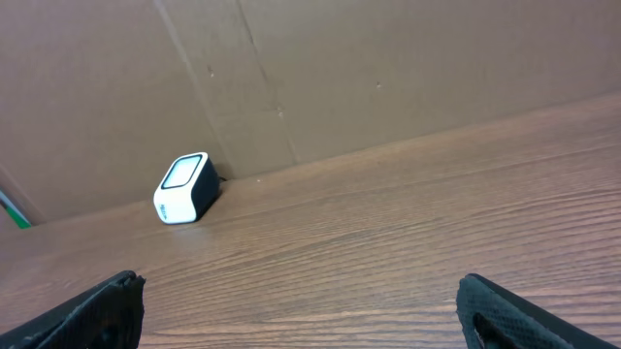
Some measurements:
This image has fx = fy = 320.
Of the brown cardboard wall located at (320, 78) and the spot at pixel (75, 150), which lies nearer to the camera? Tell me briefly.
The brown cardboard wall located at (320, 78) is closest.
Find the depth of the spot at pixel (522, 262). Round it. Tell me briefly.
Close to 29 centimetres.
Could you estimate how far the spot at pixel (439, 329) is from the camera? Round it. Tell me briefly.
The camera is 26 centimetres from the spot at pixel (439, 329).
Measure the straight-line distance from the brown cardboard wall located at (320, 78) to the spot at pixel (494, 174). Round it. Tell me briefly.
About 33 centimetres apart.
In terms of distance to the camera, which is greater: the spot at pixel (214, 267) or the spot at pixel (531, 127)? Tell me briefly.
The spot at pixel (531, 127) is the farther one.
